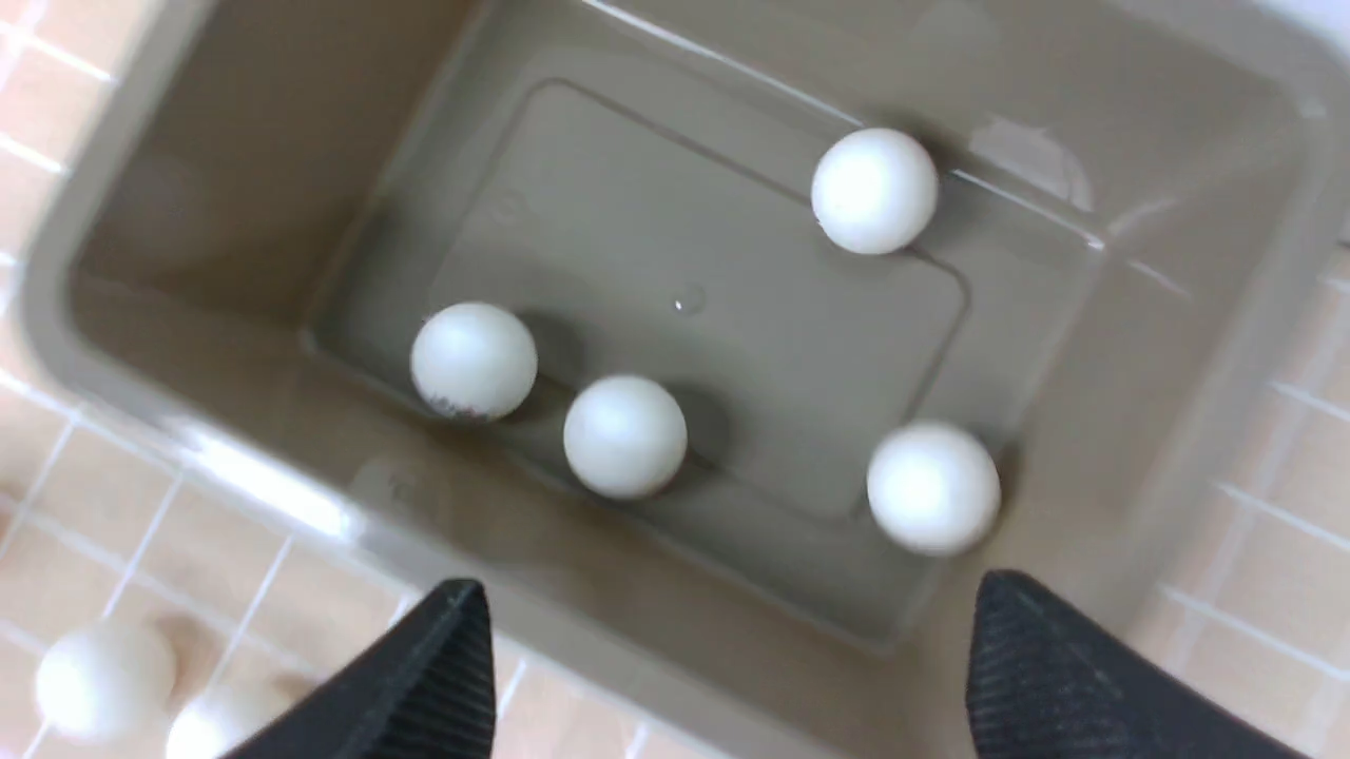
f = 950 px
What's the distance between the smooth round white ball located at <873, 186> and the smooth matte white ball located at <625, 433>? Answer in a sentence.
It's about 10.8 centimeters.
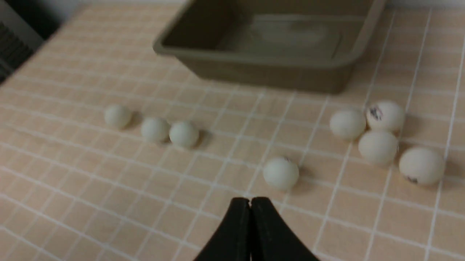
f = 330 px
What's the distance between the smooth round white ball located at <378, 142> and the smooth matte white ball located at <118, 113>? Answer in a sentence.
It's about 37.5 centimeters.
